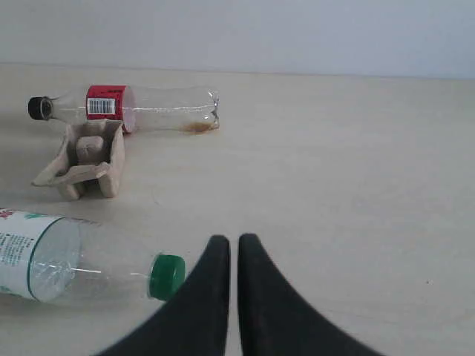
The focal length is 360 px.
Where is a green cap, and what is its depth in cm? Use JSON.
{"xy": [167, 277], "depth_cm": 26.5}
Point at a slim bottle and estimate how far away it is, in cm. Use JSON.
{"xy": [148, 109], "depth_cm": 49.2}
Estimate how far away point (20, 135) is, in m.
0.482
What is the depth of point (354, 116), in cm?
54.0
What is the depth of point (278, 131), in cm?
50.3
